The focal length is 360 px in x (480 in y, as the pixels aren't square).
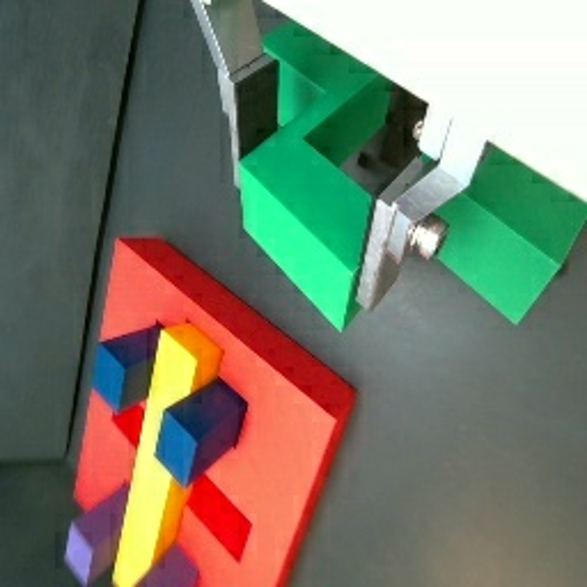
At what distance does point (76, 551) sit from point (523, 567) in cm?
34.7

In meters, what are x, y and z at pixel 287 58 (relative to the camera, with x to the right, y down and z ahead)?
(0.001, -0.102, 0.205)

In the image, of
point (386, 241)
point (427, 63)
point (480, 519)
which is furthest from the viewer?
point (480, 519)

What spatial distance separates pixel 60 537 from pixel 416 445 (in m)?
0.41

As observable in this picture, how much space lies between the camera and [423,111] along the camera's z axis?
24.4cm

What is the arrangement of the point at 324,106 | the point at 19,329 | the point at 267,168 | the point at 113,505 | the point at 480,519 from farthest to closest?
the point at 19,329, the point at 113,505, the point at 480,519, the point at 324,106, the point at 267,168

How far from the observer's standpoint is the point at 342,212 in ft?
0.50

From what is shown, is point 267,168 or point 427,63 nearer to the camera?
point 427,63

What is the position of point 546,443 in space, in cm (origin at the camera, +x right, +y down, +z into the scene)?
(17.0, 7.3, 23.3)

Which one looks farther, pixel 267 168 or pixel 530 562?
pixel 530 562

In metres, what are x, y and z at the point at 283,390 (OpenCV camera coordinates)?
(-0.002, 0.051, 0.259)

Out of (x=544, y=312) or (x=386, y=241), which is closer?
(x=386, y=241)

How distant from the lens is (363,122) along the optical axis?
208 mm

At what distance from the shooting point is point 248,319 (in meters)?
0.31

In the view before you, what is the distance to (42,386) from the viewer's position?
0.44 metres

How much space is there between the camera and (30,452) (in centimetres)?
46.2

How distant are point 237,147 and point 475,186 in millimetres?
109

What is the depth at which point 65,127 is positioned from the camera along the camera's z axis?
364 mm

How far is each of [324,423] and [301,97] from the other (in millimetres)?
157

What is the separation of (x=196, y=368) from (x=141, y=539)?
0.14 metres

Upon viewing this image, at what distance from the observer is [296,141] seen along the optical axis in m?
0.17

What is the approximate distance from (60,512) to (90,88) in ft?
1.23

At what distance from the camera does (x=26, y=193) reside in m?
0.37
